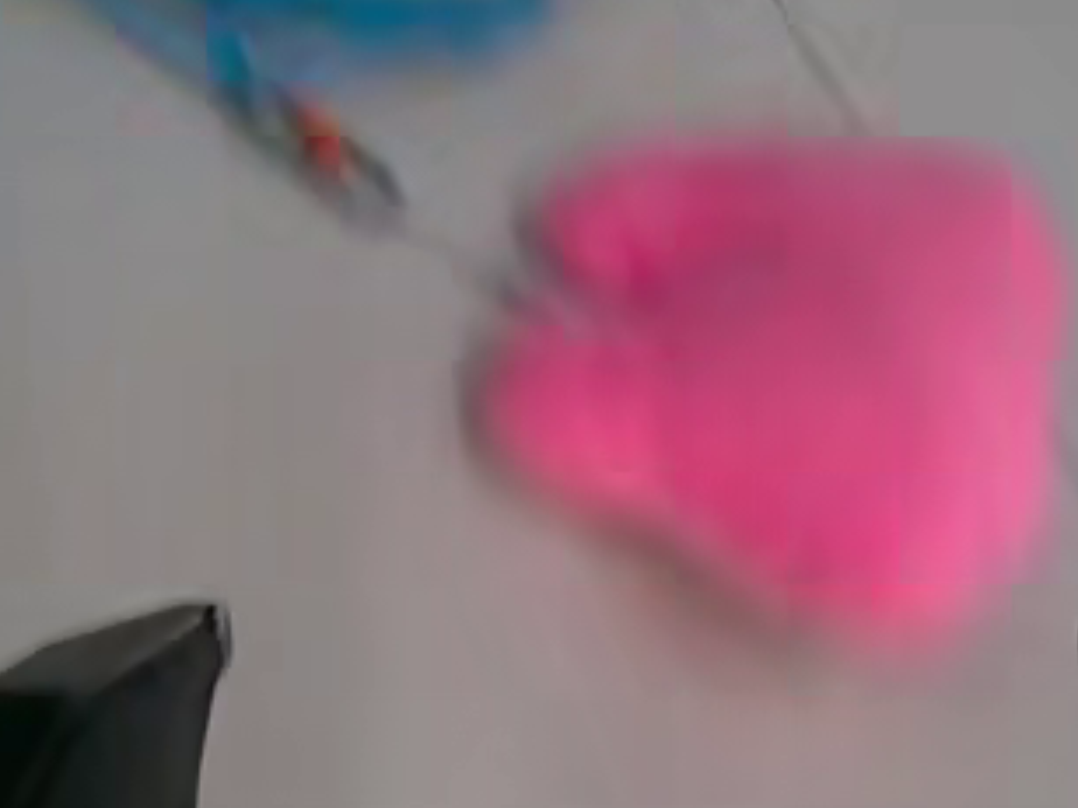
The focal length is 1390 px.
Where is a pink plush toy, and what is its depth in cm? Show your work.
Position in the image: (785, 369)
Opposite edges: (562, 288), (1051, 436)
Size in pixels = √((1051 − 562)² + (436 − 288)²) = 511 px
True size ≈ 8.5 cm
Depth = focal length × true size / size in pixels = 1390 × 8.5 / 511 = 23.1 cm
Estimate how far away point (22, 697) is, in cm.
7.4
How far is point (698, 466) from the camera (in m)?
0.214
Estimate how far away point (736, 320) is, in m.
0.217
